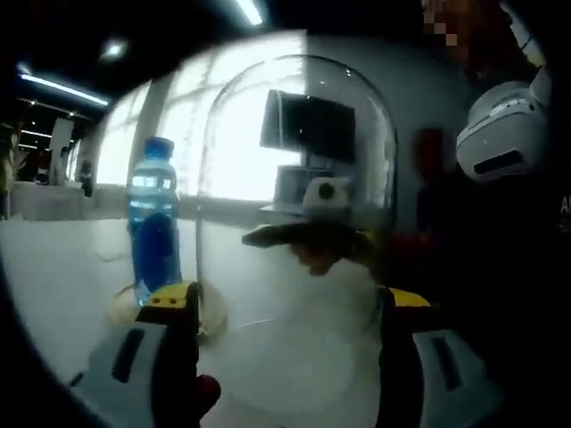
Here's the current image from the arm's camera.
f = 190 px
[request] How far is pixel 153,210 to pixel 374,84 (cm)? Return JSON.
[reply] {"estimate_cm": 147}
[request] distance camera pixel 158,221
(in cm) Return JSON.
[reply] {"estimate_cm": 16}
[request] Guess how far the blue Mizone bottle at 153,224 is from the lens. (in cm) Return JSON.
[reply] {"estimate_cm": 16}
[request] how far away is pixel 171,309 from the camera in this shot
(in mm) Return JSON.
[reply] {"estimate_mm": 69}
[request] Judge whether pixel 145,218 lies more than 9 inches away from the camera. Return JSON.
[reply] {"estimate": false}
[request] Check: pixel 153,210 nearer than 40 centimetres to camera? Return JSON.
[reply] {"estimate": true}
